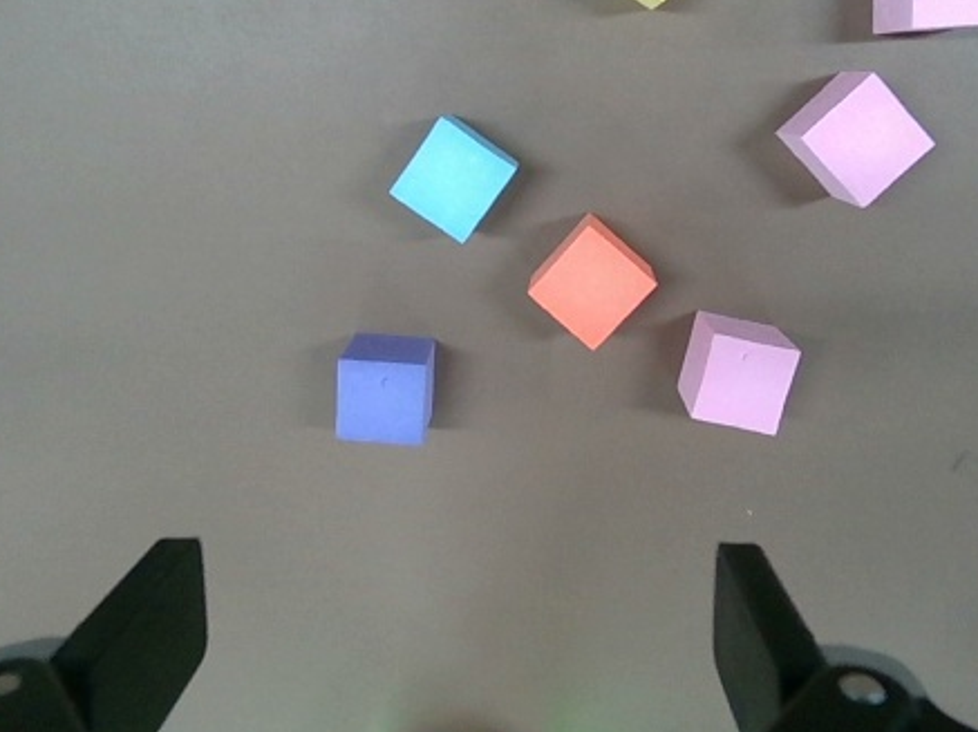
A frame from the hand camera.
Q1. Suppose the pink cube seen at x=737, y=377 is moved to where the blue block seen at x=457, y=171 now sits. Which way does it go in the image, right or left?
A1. Left.

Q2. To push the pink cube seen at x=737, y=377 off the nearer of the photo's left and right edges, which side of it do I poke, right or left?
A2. Left.

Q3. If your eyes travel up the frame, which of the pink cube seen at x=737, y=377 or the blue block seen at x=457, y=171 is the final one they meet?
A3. The blue block.

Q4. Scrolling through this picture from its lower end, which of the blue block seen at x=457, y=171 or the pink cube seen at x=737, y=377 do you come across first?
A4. The pink cube.

